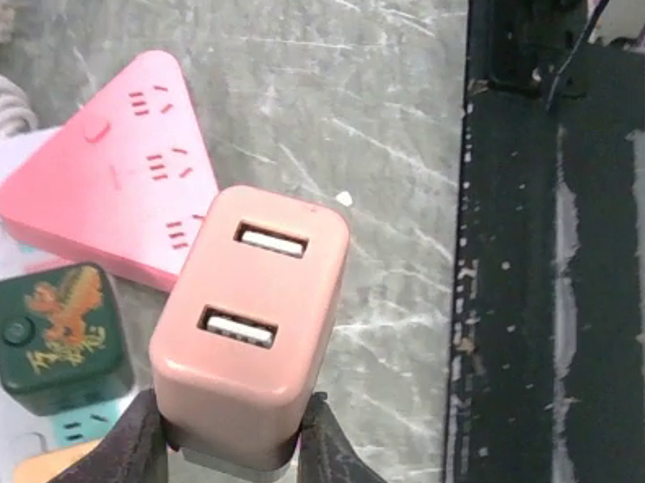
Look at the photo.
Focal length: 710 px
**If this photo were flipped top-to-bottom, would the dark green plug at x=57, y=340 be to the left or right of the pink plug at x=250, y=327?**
left

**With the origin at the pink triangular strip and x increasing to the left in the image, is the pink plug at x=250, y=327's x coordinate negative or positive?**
negative

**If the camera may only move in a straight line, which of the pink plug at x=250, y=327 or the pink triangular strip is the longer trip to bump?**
the pink triangular strip

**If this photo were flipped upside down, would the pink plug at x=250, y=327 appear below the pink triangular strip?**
no

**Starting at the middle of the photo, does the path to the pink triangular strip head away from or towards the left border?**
towards

